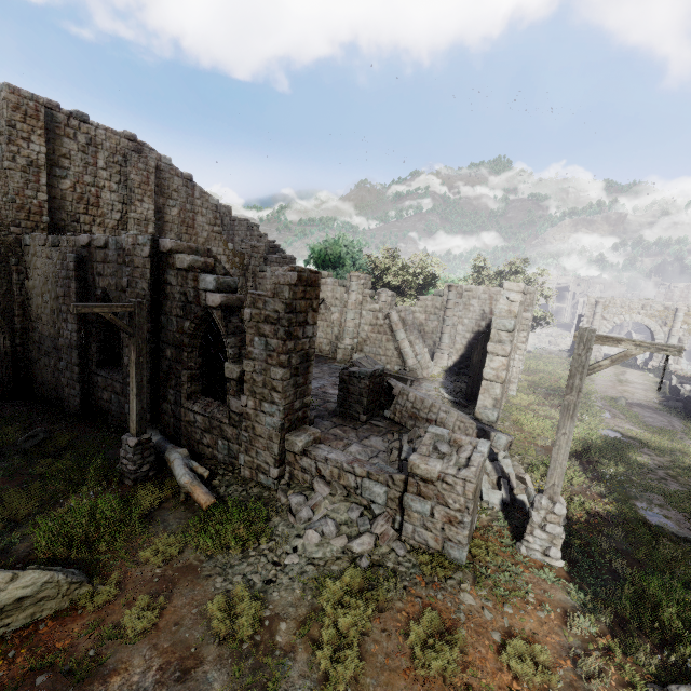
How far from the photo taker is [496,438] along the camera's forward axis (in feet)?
36.3

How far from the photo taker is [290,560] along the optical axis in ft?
21.7

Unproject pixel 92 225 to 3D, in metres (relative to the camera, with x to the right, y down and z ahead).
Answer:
(-13.09, -6.22, 17.86)

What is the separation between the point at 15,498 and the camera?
26.9 feet

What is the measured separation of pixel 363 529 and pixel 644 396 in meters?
22.2

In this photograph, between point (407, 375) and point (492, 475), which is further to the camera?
point (407, 375)

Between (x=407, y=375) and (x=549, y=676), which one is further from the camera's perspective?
(x=407, y=375)

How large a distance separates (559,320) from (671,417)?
199 feet

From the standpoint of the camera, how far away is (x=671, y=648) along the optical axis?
18.1 feet

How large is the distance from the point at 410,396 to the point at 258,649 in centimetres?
923

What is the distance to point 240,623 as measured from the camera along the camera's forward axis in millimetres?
5277

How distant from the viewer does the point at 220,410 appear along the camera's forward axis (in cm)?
1040

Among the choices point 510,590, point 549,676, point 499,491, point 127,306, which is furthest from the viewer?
point 499,491

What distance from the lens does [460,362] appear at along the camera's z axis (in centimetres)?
2547

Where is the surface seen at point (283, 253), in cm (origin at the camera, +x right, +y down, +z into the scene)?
(-579, -862, 3225)

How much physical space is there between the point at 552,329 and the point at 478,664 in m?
68.5

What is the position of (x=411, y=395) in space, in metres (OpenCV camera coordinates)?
(2.51, 1.90, 13.05)

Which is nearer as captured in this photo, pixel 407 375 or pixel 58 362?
pixel 58 362

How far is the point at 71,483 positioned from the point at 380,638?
28.5ft

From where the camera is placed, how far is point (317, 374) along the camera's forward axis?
2000 cm

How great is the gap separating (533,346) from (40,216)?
2473 inches

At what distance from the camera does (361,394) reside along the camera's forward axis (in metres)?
13.2

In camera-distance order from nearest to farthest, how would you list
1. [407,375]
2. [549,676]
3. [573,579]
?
1. [549,676]
2. [573,579]
3. [407,375]
